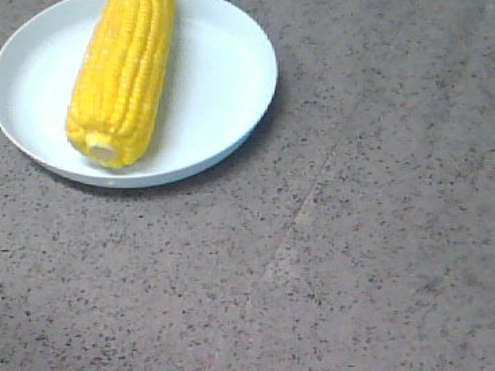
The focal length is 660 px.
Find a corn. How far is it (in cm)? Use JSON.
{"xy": [121, 75], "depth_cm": 38.3}
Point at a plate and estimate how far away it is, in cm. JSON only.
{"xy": [223, 73], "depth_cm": 44.8}
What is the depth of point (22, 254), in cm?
37.3
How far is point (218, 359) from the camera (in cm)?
33.4
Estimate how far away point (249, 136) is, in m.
0.420
